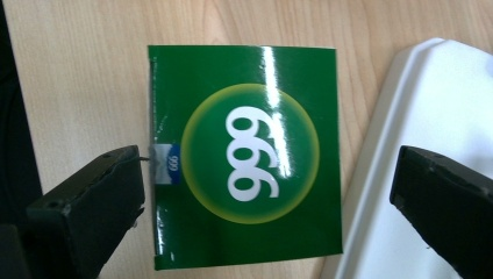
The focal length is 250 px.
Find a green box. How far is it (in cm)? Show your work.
Pixel: (245, 136)
Edges: (242, 47), (248, 263)
Span in the image = sqrt((248 - 242)^2 + (263 - 47)^2) = 216 px
Actual span ≈ 8.3 cm
Distance from the camera = focal length * actual span / span in the image = 250 * 8.3 / 216 = 9.6 cm
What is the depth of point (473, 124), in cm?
16.3
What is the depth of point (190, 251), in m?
0.096
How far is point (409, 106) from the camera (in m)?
0.160
